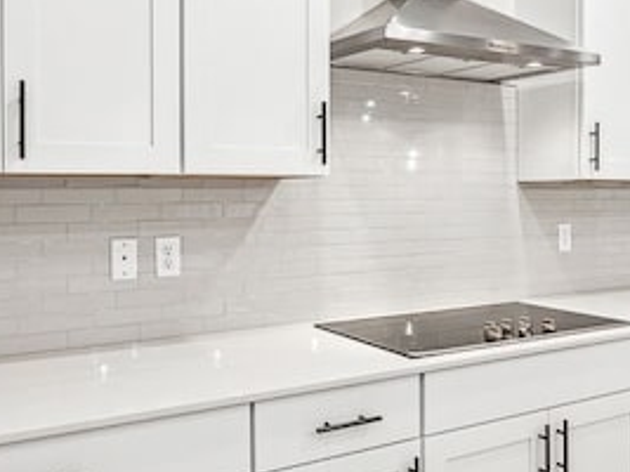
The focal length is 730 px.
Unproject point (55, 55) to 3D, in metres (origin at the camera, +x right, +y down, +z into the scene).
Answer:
(-0.60, -0.42, 1.65)

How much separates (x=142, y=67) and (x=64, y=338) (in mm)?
794

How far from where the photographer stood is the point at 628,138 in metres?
2.82

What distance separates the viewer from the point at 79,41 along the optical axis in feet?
5.50

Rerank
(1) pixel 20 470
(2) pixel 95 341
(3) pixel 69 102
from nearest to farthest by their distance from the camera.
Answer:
(1) pixel 20 470 < (3) pixel 69 102 < (2) pixel 95 341

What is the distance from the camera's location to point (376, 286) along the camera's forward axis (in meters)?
2.60

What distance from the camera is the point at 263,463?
65.5 inches

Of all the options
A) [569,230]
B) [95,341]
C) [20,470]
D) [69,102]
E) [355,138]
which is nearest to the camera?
[20,470]

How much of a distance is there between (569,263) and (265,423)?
1.91 metres

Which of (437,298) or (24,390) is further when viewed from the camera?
(437,298)

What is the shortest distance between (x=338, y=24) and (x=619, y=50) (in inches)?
44.1

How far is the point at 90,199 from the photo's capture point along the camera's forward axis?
2053mm

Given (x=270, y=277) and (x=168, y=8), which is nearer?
(x=168, y=8)

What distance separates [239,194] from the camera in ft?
7.56

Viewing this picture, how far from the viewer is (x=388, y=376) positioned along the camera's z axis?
1839 mm

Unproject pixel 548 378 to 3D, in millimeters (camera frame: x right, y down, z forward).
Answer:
(681, 412, 2152)

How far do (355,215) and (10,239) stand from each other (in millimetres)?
1130

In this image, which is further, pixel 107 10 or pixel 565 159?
pixel 565 159

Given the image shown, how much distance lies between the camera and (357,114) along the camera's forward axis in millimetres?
2520

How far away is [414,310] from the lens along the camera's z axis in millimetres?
2678

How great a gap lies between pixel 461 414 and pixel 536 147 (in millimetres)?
1286

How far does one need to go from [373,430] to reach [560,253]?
159cm

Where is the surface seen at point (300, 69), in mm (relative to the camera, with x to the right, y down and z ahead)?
(-39, -465, 1995)
